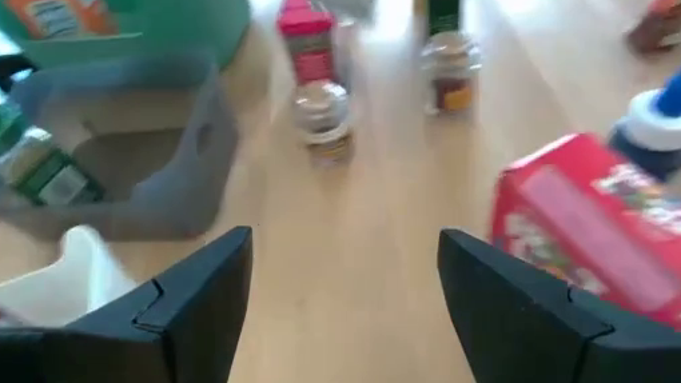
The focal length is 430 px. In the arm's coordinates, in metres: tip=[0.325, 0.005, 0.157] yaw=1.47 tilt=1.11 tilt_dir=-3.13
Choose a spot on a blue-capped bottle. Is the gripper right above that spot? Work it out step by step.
Blue-capped bottle: at (657, 134)
Spot straight below the gripper: below the image
Gap right in the image: about 0.137 m
Gap up in the image: about 0.084 m
Image right, in the arm's axes = (cos(yaw), sin(yaw)) = (cos(1.47), sin(1.47)) = (0.101, 0.995)
Image up, in the arm's axes = (-sin(yaw), cos(yaw)) = (-0.995, 0.101)
Move = gap right * image right + gap up * image up = 0.137 * (0.101, 0.995) + 0.084 * (-0.995, 0.101) = (-0.070, 0.145) m
New position = tip + move = (0.325, 0.005) + (-0.070, 0.145) = (0.255, 0.150) m
Length of the move = sqrt((-0.070)^2 + 0.145^2) = 0.161 m
Lined up (within 0.02 m)? 0.161 >= 0.02, so no
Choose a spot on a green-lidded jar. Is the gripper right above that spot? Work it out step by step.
Green-lidded jar: at (11, 146)
Spot straight below the gripper: below the image
Gap right in the image: about -0.234 m
Gap up in the image: about 0.152 m
Image right, in the arm's axes = (cos(yaw), sin(yaw)) = (cos(1.47), sin(1.47)) = (0.101, 0.995)
Image up, in the arm's axes = (-sin(yaw), cos(yaw)) = (-0.995, 0.101)
Move = gap right * image right + gap up * image up = -0.234 * (0.101, 0.995) + 0.152 * (-0.995, 0.101) = (-0.175, -0.217) m
New position = tip + move = (0.325, 0.005) + (-0.175, -0.217) = (0.150, -0.212) m
Length of the move = sqrt((-0.175)^2 + (-0.217)^2) = 0.279 m
Lined up (within 0.02 m)? 0.279 >= 0.02, so no
